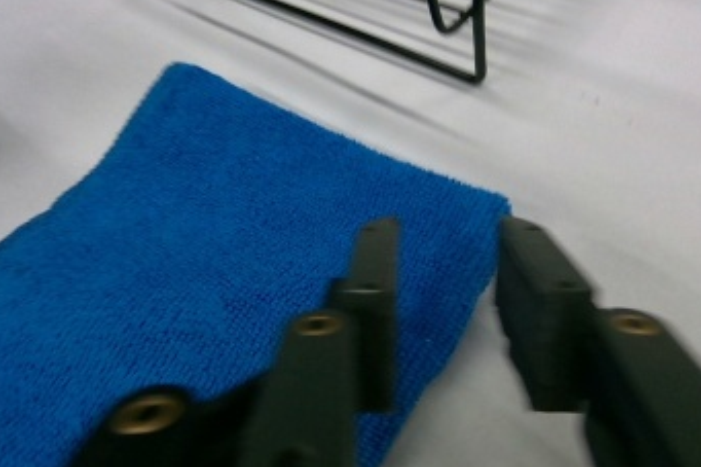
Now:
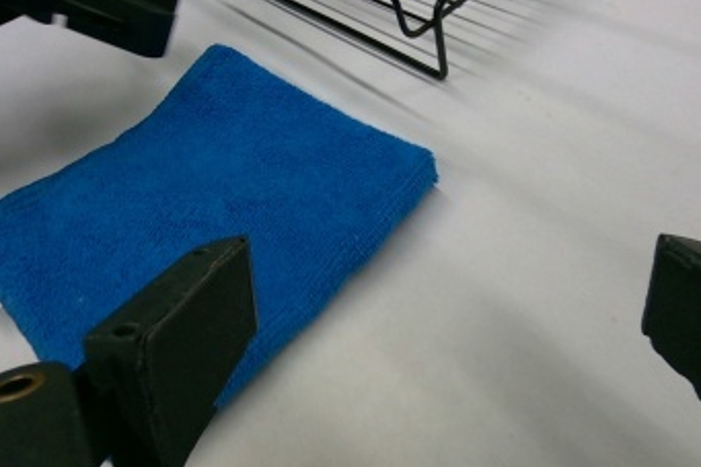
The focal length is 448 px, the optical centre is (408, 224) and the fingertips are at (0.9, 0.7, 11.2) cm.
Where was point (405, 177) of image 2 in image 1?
[480, 239]
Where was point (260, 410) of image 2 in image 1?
out of view
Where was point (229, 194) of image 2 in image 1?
[226, 285]
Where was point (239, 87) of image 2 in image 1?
[214, 119]
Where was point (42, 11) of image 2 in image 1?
out of view
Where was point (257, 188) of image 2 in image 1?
[266, 271]
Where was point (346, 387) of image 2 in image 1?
out of view
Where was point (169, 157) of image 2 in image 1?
[130, 228]
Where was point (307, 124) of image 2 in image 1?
[317, 165]
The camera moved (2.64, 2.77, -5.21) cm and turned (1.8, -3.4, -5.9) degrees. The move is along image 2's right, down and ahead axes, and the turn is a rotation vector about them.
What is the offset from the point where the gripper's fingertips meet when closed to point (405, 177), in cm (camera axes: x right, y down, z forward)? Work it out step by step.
Same point in image 1: (480, 239)
Lens distortion: small
Corrected for the turn = (480, 239) rotated by (-1.8, 3.4, 5.9) degrees = (505, 262)
Disparity in x = 505 - 405 = 100 px
Pixels from centre = 505 - 408 = 97 px
Depth = (focal length · move right - pixels from centre · move ahead) / disparity = (448 · 2.64 - 97 · (-5.21)) / 100 = (1182.72 - (-505.37)) / 100 = 1688.09 / 100 = 16.9 cm
Right of the camera = (x - centre x) · depth / focal length = (405 - 408) · 16.9 / 448 = -0.1 cm
Down from the camera = (y - centre y) · depth / focal length = (177 - 224) · 16.9 / 448 = -1.8 cm
From the fingertips = (right, down, depth) - fingertips = (-0.1, -1.8, 16.9) - (0.9, 0.7, 11.2) = (-1.0, -2.5, 5.7) cm
Between the fingers? no
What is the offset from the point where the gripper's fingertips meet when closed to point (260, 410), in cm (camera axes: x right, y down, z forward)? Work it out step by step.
Same point in image 1: out of view, so can't triangulate
Depth ≈ 14.9 cm
Right of the camera = (x - centre x) · depth / focal length = (260 - 408) · 14.9 / 448 = -4.9 cm
Down from the camera = (y - centre y) · depth / focal length = (410 - 224) · 14.9 / 448 = 6.2 cm
From the fingertips = (right, down, depth) - fingertips = (-4.9, 6.2, 14.9) - (0.9, 0.7, 11.2) = (-5.8, 5.5, 3.7) cm
Between the fingers? no
